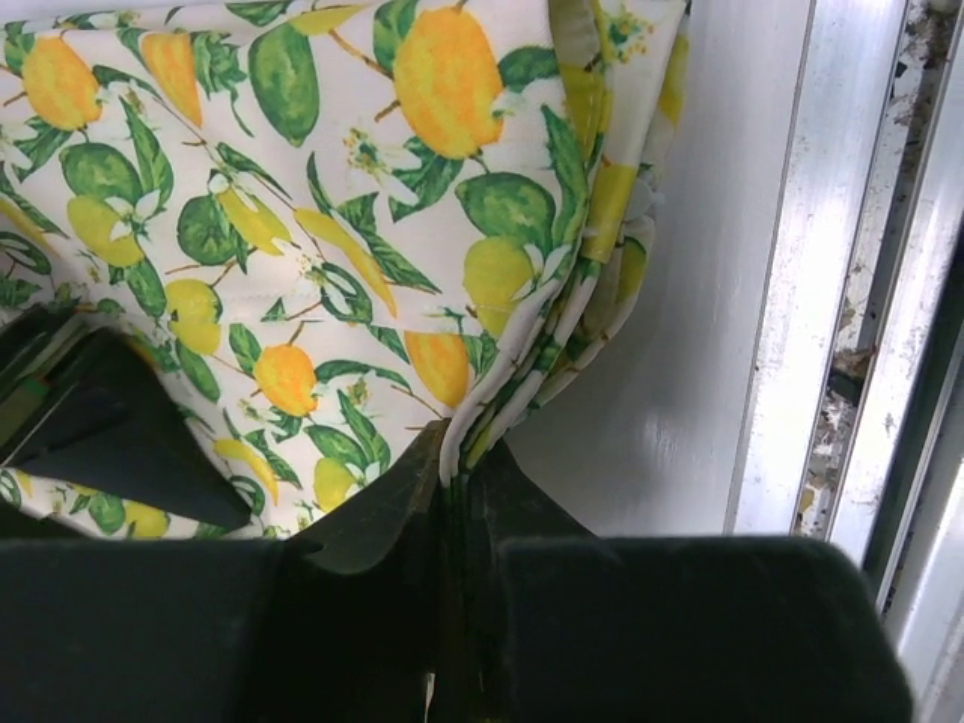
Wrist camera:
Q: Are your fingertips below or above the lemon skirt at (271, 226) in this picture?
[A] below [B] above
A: A
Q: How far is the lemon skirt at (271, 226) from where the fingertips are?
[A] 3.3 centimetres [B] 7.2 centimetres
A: B
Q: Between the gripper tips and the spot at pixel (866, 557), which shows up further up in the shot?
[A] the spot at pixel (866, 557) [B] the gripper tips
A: B
